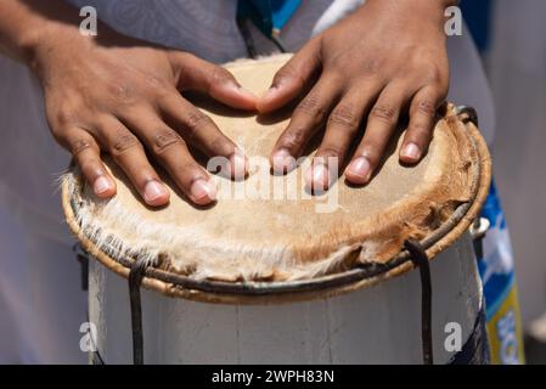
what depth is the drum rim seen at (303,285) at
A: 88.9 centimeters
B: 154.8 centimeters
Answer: A
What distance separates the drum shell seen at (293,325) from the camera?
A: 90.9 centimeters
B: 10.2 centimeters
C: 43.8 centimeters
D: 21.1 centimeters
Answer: A
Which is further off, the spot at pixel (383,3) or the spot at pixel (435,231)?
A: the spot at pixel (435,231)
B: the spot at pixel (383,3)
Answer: B
